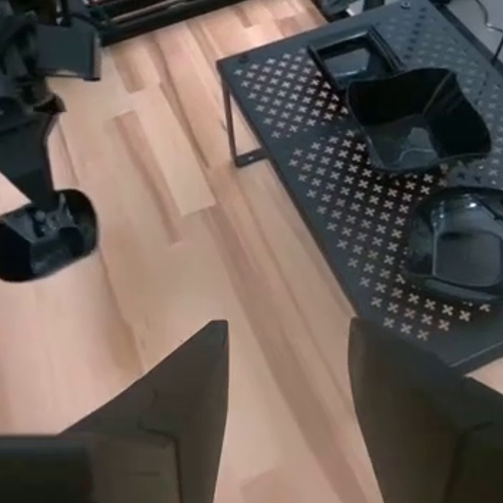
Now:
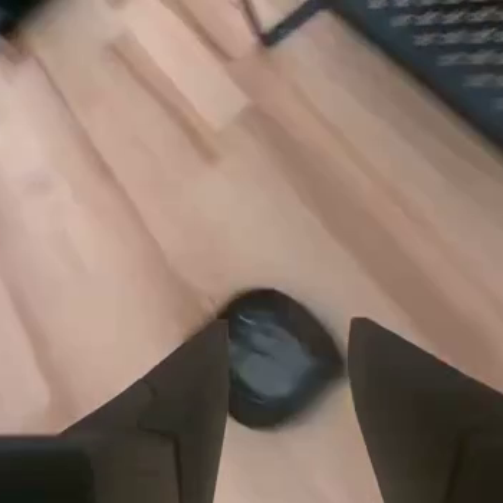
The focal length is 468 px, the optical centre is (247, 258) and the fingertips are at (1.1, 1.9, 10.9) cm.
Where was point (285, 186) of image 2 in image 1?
[223, 274]
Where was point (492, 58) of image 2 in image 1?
[364, 251]
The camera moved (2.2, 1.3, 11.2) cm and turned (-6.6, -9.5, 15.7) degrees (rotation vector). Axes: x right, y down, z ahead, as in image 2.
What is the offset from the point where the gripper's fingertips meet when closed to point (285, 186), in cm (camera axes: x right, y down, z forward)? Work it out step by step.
Match in image 1: (223, 274)
Lens distortion: small
Corrected for the turn = (223, 274) rotated by (6.6, 9.5, -15.7) degrees = (298, 216)
Parallax in y = 216 - 186 = 30 px
Pixels from centre = 216 - 258 = -42 px
Depth = (focal length * move down - pixels from centre * move ahead) / parallax = (468 * 1.3 - (-42) * 11.2) / 30 = (608.4 - (-470.4)) / 30 = 1078.8 / 30 = 36.0 cm
Right of the camera = (x - centre x) * depth / focal length = (285 - 247) * 36.0 / 468 = 2.9 cm
Down from the camera = (y - centre y) * depth / focal length = (186 - 258) * 36.0 / 468 = -5.5 cm
Offset = (right, down, depth) - fingertips = (2.9, -5.5, 36.0) - (1.1, 1.9, 10.9) = (1.8, -7.4, 25.1) cm
Between the fingers? no
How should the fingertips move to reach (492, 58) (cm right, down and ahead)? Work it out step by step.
Match in image 1: (364, 251)
Lens distortion: small
Corrected for the turn = (364, 251) rotated by (6.6, 9.5, -15.7) degrees = (437, 150)
Parallax in y = 150 - 58 = 92 px
Pixels from centre = 150 - 258 = -108 px
Depth = (focal length * move down - pixels from centre * move ahead) / parallax = (468 * 1.3 - (-108) * 11.2) / 92 = (608.4 - (-1209.6)) / 92 = 1818 / 92 = 19.8 cm
Right of the camera ≈ 10.5 cm
Down from the camera ≈ -8.6 cm
Offset = (right, down, depth) - fingertips = (10.5, -8.6, 19.8) - (1.1, 1.9, 10.9) = (9.4, -10.5, 8.9) cm
Between the fingers? no
